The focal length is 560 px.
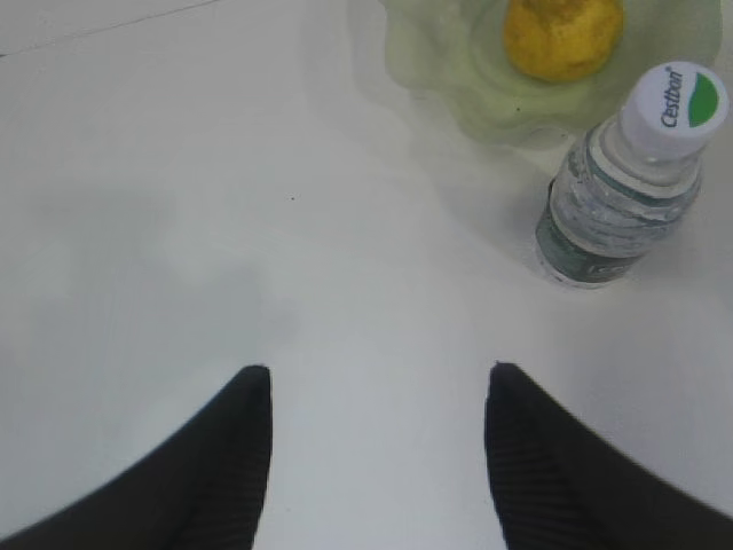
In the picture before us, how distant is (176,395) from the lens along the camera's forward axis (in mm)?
385

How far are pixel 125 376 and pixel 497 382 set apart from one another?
35.0 cm

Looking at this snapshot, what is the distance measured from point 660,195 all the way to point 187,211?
0.319m

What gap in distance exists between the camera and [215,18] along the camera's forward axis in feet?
1.546

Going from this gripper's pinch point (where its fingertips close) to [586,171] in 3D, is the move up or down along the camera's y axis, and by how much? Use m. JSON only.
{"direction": "up", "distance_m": 0.069}

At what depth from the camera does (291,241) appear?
40.2 centimetres

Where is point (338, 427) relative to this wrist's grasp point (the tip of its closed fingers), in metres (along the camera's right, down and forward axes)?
(-0.021, 0.078, 0.239)

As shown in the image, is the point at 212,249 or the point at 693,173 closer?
the point at 693,173

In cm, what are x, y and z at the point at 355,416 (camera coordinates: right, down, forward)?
(-0.8, 10.2, 35.9)

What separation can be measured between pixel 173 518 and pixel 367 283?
1.040 feet

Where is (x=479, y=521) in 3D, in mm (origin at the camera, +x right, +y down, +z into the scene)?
(65, 155, 329)

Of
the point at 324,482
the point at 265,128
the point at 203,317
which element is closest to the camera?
the point at 324,482

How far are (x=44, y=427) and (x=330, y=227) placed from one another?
0.243 metres

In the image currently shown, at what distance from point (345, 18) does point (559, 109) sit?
182mm

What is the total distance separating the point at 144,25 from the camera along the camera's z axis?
48.2 cm

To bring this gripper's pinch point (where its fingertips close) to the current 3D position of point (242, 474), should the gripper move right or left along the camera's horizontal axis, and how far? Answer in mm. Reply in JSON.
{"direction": "left", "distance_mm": 23}

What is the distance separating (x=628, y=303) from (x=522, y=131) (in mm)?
133

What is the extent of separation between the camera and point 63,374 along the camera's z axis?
40.5 cm

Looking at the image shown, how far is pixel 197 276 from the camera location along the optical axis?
0.407 metres

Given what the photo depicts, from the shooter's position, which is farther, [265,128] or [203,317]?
[265,128]

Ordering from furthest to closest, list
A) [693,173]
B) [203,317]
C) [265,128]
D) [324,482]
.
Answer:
1. [265,128]
2. [203,317]
3. [324,482]
4. [693,173]

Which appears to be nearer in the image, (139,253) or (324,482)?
(324,482)

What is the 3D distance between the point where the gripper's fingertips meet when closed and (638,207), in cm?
17.5

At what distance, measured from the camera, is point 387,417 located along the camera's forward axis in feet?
1.165

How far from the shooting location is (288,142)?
42.5cm

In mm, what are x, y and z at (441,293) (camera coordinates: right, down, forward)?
(49, 25, 371)

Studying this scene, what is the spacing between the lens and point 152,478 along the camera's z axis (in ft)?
0.250
